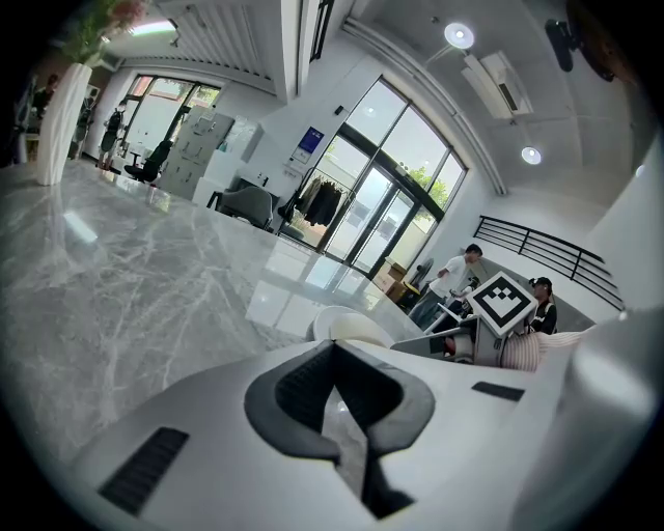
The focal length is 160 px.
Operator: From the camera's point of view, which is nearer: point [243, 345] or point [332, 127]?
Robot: point [243, 345]
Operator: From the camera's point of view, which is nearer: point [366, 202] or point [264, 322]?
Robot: point [264, 322]
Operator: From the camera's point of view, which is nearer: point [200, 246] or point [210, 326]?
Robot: point [210, 326]
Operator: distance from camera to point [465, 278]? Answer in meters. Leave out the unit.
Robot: 4.749
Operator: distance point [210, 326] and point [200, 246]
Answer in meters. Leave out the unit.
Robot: 0.163
